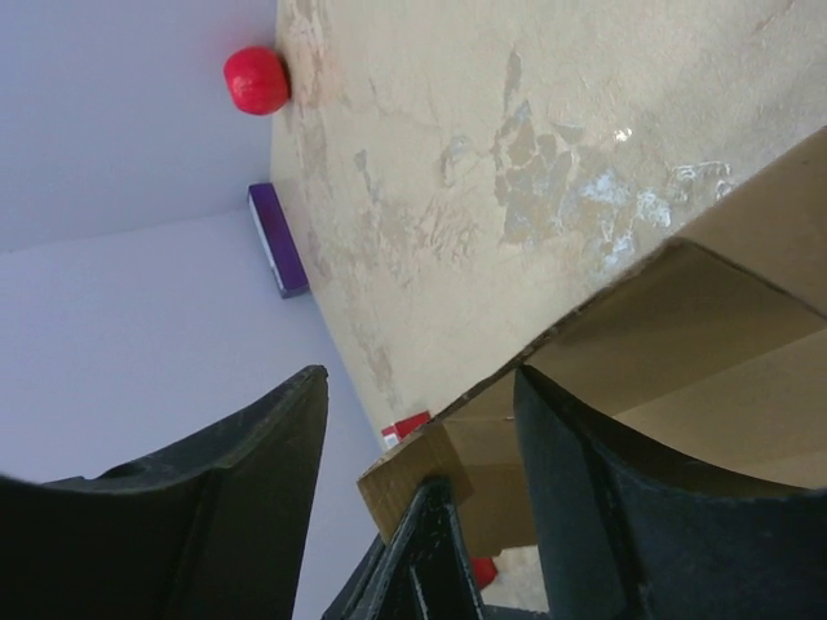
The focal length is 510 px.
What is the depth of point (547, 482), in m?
0.11
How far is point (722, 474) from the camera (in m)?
0.07
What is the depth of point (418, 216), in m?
0.44
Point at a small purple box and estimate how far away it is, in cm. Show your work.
Position in the image: (268, 216)
Edges: (257, 185), (296, 295)
Size in the image = sqrt((296 - 257)^2 + (295 - 185)^2) = 117 px
Actual size ≈ 19.2 cm
Distance from the camera = focal length * actual size / size in the image = 510 * 19.2 / 117 = 83.7 cm
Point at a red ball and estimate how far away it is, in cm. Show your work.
Position in the image: (253, 70)
Edges: (230, 90), (285, 71)
Size in the image = sqrt((285 - 230)^2 + (90 - 71)^2) = 58 px
Actual size ≈ 6.9 cm
Distance from the camera = focal length * actual size / size in the image = 510 * 6.9 / 58 = 60.7 cm
